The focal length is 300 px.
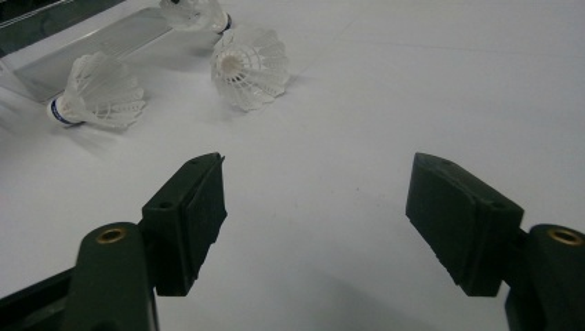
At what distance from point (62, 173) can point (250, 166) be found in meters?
0.150

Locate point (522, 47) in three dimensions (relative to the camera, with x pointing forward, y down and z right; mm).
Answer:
(243, -97, 189)

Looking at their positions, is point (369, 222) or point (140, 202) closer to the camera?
point (369, 222)

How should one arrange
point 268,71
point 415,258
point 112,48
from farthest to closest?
point 112,48 → point 268,71 → point 415,258

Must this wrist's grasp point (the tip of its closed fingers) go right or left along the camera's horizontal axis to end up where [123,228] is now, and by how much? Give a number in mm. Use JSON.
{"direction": "left", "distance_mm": 48}

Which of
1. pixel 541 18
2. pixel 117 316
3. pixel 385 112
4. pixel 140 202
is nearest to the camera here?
pixel 117 316

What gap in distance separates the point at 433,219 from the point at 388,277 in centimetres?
5.6

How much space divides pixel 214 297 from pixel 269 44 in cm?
18.1

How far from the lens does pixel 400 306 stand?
0.123 meters

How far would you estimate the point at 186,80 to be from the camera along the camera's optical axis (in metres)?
0.298

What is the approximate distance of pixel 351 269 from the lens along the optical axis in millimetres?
137

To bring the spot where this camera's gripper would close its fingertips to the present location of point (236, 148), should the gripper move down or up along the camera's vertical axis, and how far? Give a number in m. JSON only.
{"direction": "up", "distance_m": 0.021}

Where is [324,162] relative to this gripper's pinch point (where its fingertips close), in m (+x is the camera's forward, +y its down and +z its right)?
(0.076, -0.011, 0.012)

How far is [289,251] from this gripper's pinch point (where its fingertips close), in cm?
5.1

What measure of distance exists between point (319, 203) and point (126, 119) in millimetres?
201

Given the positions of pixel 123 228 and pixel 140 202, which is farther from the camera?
pixel 140 202

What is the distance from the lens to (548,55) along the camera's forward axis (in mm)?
229

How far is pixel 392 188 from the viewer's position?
0.166 meters

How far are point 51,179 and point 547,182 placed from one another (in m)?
0.319

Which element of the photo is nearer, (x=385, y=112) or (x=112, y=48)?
(x=385, y=112)

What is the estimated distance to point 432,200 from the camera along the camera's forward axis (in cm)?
8.8

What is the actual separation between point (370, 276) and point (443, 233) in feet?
0.195

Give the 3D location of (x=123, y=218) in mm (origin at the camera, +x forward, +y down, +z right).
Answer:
(183, 32, -103)

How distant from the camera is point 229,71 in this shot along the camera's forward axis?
231mm

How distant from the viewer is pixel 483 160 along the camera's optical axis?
0.554ft

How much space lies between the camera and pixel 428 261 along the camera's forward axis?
0.134 meters

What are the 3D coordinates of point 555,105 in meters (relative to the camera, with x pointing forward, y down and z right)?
(0.191, -0.039, 0.169)
